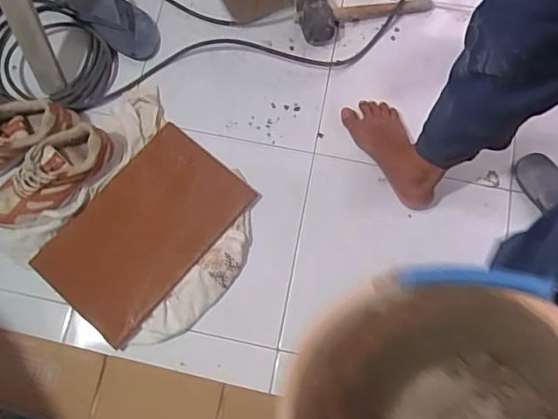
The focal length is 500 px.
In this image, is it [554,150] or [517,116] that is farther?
[554,150]

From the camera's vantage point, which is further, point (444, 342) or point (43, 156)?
point (43, 156)

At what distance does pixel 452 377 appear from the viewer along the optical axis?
637mm

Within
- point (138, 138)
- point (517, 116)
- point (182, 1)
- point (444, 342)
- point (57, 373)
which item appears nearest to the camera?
point (444, 342)

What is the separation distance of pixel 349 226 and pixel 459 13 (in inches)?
21.40

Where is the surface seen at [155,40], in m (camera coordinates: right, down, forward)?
(-0.274, -0.375, 1.100)

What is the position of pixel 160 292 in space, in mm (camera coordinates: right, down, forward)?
(-225, 157, 942)

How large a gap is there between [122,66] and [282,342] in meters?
0.671

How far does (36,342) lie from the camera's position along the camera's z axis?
92.0cm

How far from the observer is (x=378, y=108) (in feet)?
3.510

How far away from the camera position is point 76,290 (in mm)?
925

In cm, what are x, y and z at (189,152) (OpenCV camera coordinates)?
(-18.4, -11.7, 102.6)

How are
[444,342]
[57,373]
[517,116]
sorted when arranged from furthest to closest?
1. [57,373]
2. [517,116]
3. [444,342]

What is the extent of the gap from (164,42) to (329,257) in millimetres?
591

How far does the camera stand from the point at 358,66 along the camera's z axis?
1.115 m

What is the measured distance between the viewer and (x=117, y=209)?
3.220 feet

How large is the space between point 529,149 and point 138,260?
856 millimetres

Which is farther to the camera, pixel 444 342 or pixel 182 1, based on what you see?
pixel 182 1

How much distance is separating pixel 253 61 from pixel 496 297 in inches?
30.59

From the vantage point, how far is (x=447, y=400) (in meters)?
0.629

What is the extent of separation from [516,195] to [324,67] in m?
0.472

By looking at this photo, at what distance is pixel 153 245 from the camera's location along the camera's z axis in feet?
3.161

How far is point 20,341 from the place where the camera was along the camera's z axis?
3.047ft
